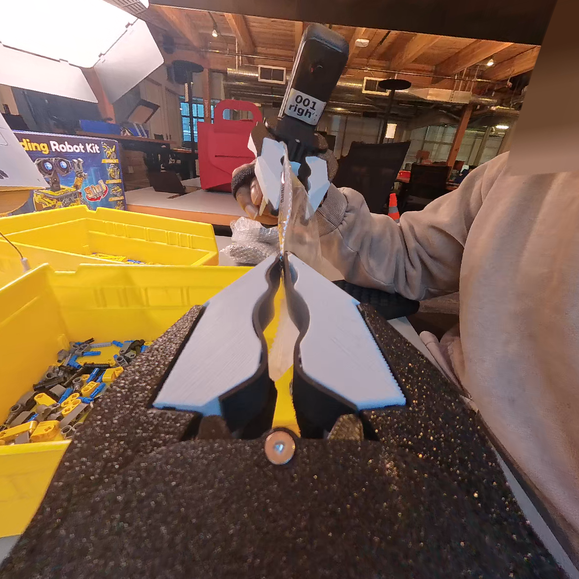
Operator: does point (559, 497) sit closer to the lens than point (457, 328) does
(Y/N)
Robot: Y
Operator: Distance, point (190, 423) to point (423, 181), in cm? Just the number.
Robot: 389
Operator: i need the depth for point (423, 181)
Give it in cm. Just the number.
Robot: 326
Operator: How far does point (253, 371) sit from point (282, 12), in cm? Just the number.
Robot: 454
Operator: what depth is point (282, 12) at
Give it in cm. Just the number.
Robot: 308
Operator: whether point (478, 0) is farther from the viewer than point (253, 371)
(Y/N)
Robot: Y
